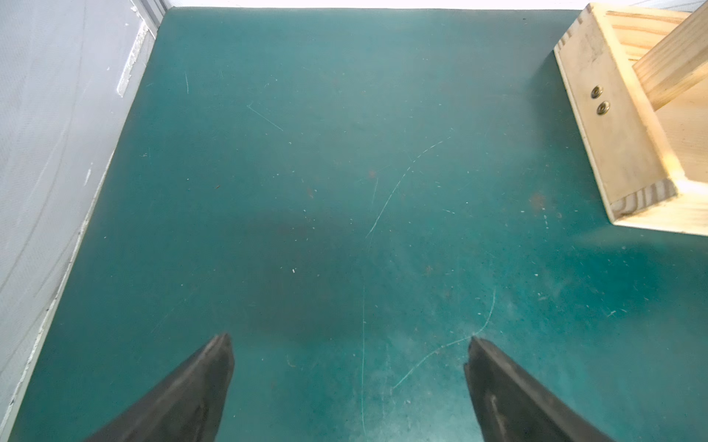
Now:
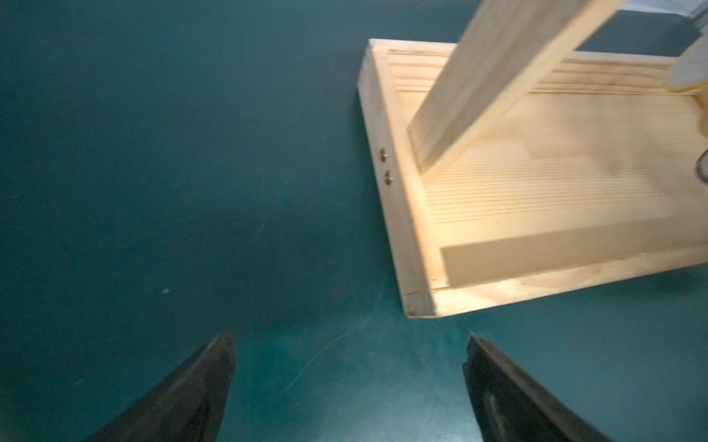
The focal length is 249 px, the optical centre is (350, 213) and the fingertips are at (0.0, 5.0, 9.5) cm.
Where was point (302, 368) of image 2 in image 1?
[413, 367]
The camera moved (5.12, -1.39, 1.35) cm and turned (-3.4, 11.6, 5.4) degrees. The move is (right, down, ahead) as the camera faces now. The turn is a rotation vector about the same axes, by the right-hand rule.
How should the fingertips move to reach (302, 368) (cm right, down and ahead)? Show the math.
Match in image 1: (413, 367)
Lens distortion: small
Without the rotation = (413, 367) rotated by (3.4, -11.6, -5.4) degrees = (373, 339)
Shift in x = 373 - 302 = 71 px
Pixels from centre = 373 - 350 = 23 px
Depth = (focal length * move right - pixels from centre * move ahead) / shift = (249 * 5.12 - 23 * 1.35) / 71 = (1274.88 - 31.05) / 71 = 1243.83 / 71 = 17.5 cm
Right of the camera ≈ -3.3 cm
Down from the camera ≈ 10.2 cm
Offset = (right, down, depth) - fingertips = (-3.3, 10.2, 17.5) - (0.0, 5.0, 9.5) = (-3.3, 5.2, 8.0) cm
Between the fingers? no
